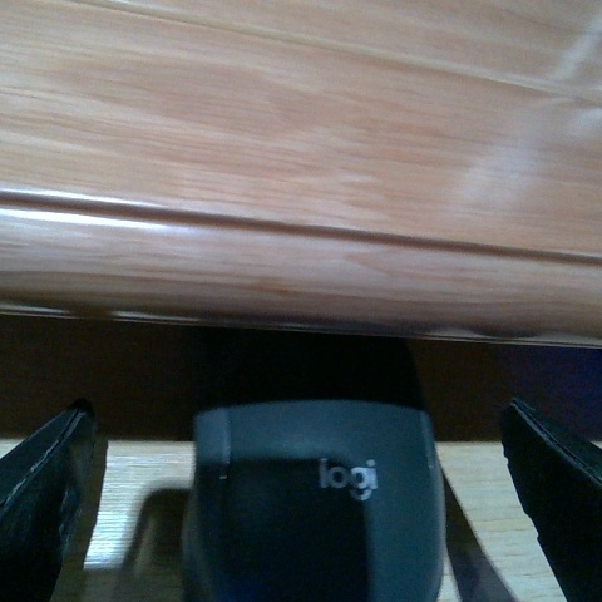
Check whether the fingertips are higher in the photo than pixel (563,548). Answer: Yes.
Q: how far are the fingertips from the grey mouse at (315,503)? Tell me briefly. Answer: From the fingertips, the distance to the grey mouse at (315,503) comes to 17 millimetres.
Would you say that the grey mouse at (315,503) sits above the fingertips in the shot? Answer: No.
